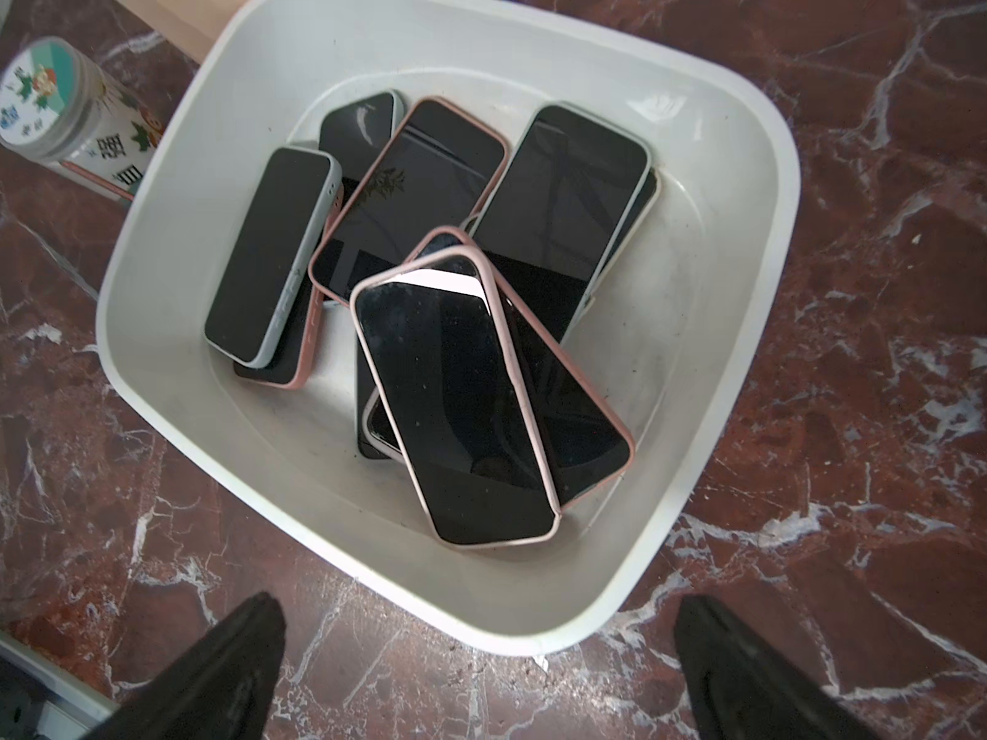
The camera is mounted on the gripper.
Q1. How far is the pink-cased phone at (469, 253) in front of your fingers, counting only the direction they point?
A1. The fingertips would draw even with the pink-cased phone at (469, 253) after a forward move of 13.0 centimetres.

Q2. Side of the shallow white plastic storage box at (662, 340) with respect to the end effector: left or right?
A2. Aligning the TCP with the shallow white plastic storage box requires a shift to the right.

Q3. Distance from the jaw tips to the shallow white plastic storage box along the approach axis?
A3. The fingertips would draw even with the shallow white plastic storage box after a forward move of 17.4 centimetres.

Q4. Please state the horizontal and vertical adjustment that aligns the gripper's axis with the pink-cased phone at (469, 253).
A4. The alignment correction needed for the pink-cased phone at (469, 253) in the gripper frame is 0.6 centimetres left and 4.9 centimetres up.

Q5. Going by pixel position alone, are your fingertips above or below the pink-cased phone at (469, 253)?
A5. The fingertips appear below the pink-cased phone at (469, 253) in the photo.

